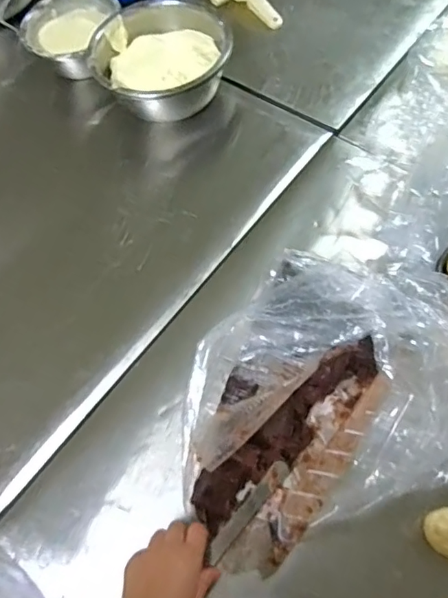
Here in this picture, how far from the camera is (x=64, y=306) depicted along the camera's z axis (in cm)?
77.4

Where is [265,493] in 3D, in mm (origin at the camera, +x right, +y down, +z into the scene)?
(51, 239, 619)

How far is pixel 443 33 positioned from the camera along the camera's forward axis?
90.8 cm

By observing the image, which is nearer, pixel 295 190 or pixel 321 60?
pixel 295 190

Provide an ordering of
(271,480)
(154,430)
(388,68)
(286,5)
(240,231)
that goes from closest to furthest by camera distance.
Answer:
1. (271,480)
2. (154,430)
3. (240,231)
4. (388,68)
5. (286,5)

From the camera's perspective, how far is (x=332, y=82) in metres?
0.946

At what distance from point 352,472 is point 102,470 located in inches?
12.65

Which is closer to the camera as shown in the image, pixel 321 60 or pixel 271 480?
pixel 271 480

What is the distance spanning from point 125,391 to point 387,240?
1.462ft

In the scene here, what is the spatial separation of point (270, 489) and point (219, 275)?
1.067ft

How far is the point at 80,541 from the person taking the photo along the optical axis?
626 mm

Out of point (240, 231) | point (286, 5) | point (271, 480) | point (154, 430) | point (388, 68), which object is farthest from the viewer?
point (286, 5)

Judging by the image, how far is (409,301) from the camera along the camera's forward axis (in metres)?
0.614

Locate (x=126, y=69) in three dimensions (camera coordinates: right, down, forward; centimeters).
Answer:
(-18.4, -43.6, 94.9)

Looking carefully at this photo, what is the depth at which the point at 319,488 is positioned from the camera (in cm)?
61.5

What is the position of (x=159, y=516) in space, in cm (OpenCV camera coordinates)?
(-7.9, 27.0, 63.0)

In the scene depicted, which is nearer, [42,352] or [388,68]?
[42,352]

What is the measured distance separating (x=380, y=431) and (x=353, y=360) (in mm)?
97

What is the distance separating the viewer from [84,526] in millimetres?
635

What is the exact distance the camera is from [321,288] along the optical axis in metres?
0.650

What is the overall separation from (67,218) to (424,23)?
31.96 inches

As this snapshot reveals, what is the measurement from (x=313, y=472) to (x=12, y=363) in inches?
17.92

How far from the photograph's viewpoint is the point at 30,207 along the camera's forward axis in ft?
2.820
